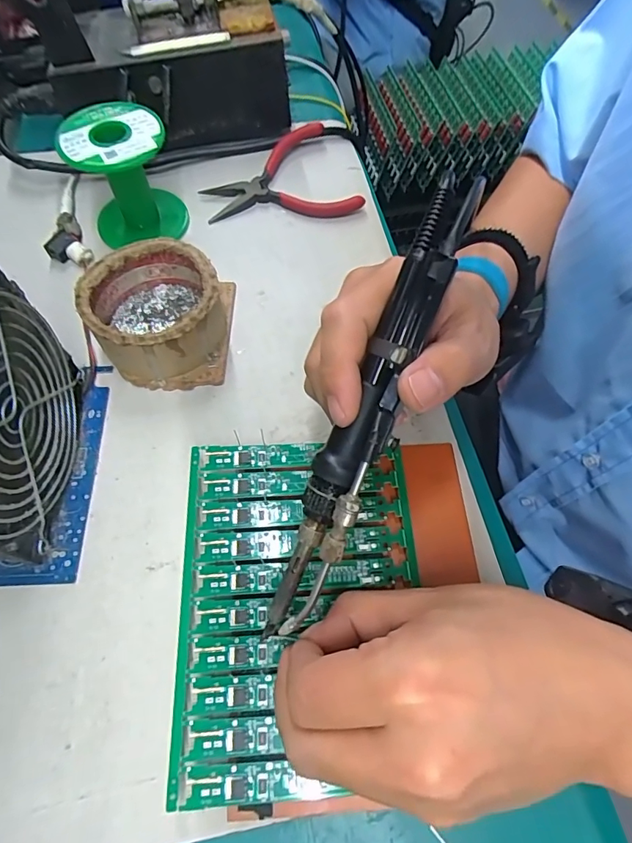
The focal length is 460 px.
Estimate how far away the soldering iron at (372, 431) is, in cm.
19.8
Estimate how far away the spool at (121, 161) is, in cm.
33.1
